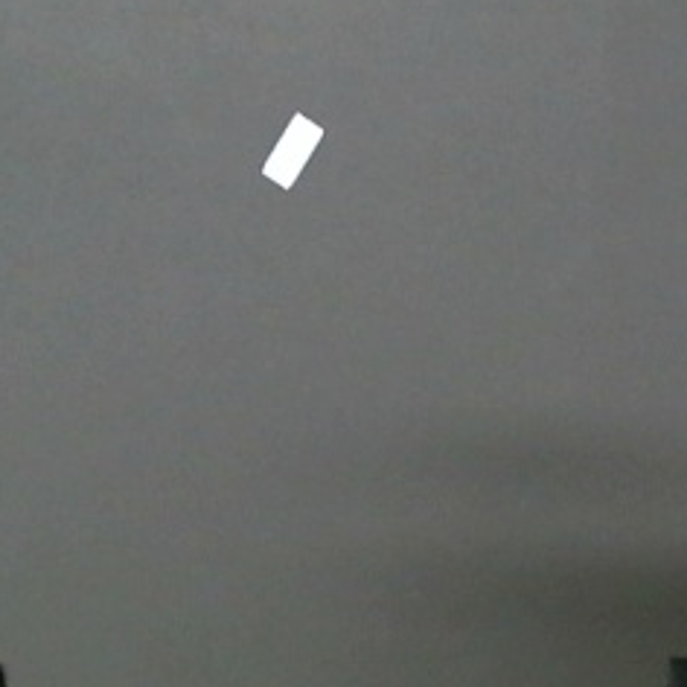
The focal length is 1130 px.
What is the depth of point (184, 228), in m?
0.602
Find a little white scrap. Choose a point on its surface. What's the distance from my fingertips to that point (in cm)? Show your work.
Where the fingertips would meet: pixel (329, 668), depth ≈ 16.3 cm
Little white scrap: pixel (292, 149), depth ≈ 59.5 cm
Ahead = object depth - fingertip depth = 59.5 - 16.3 = 43.2 cm
Right of the fingertips ≈ -5.1 cm
Down from the fingertips ≈ -13.5 cm
Total distance = sqrt(ahead^2 + right^2 + down^2) = sqrt(43.2^2 + (-5.1)^2 + (-13.5)^2) = 45.5 cm
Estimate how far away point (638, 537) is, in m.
0.630
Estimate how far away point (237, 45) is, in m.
0.586
